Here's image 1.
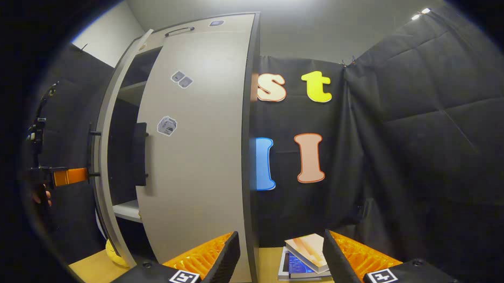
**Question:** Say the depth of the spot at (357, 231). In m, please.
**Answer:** 0.723

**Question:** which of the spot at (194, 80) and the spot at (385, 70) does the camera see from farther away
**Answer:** spot at (385, 70)

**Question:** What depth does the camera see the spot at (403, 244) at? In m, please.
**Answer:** 0.388

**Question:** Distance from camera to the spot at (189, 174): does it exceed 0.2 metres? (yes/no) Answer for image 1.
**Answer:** Yes.

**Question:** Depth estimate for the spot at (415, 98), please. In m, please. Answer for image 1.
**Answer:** 0.436

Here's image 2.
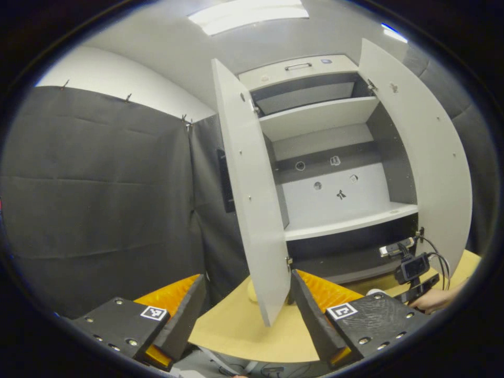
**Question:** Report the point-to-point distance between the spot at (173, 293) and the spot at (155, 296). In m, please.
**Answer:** 0.014

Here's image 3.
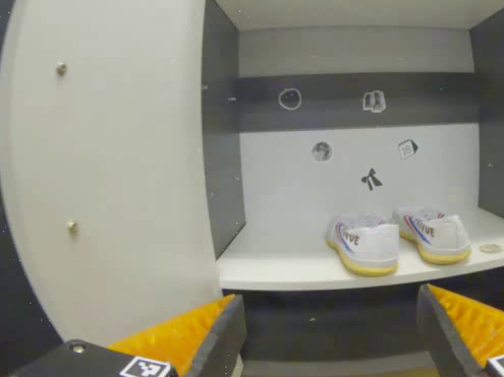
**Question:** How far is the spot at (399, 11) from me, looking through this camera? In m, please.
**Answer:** 0.477

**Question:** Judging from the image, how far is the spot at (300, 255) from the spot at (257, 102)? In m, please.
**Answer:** 0.362

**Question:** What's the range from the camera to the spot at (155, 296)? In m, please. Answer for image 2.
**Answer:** 0.078

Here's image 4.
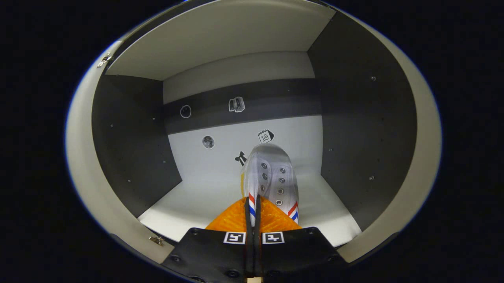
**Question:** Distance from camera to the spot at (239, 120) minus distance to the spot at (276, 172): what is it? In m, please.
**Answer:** 0.165

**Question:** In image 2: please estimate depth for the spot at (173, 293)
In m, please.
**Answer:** 0.088

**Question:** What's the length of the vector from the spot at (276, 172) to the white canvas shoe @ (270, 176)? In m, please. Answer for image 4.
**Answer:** 0.011

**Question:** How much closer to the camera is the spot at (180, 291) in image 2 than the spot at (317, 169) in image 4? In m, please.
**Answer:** 0.247

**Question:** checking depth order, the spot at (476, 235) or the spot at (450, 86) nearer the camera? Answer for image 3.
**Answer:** spot at (476, 235)

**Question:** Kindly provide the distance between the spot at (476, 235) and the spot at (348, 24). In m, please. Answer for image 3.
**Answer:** 0.545

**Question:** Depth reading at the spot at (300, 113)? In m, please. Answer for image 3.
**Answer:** 0.657

